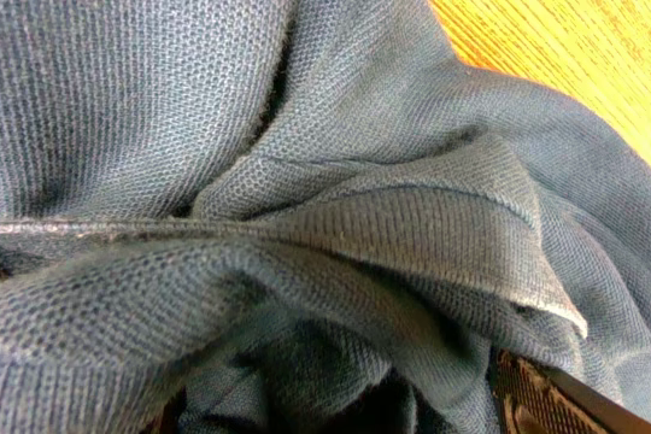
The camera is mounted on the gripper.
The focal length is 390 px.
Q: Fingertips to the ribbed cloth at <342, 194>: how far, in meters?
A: 0.04 meters.
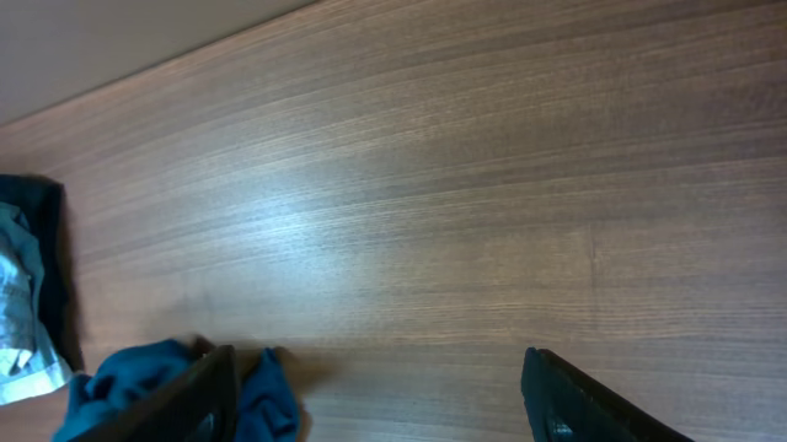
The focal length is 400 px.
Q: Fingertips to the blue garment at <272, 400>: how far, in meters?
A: 0.41 meters.
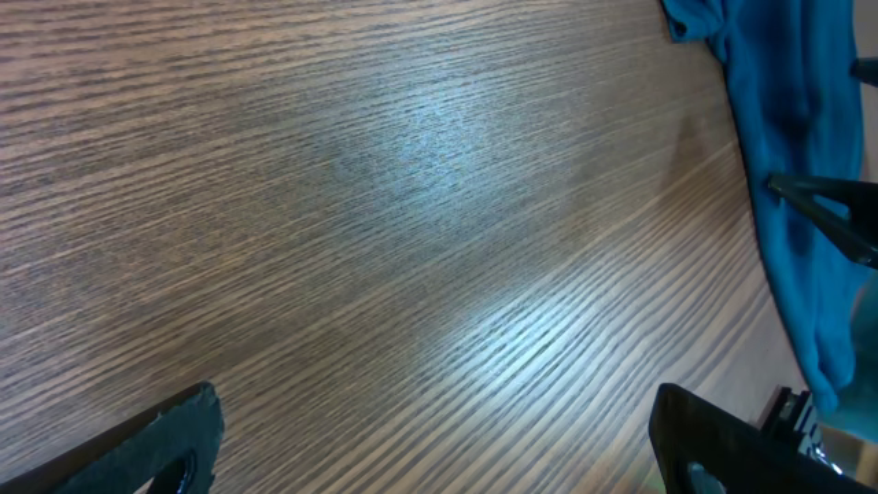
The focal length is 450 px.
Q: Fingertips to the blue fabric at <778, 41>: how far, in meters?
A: 0.39 meters.
